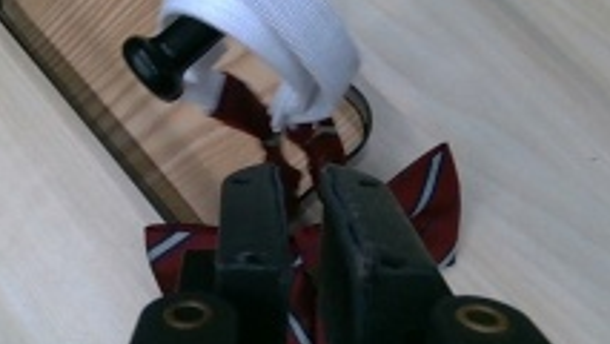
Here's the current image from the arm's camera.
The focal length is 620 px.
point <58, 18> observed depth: 12.1 in
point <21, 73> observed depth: 12.3 in
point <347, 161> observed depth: 11.4 in
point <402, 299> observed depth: 2.9 in
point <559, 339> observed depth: 10.9 in
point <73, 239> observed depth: 11.6 in
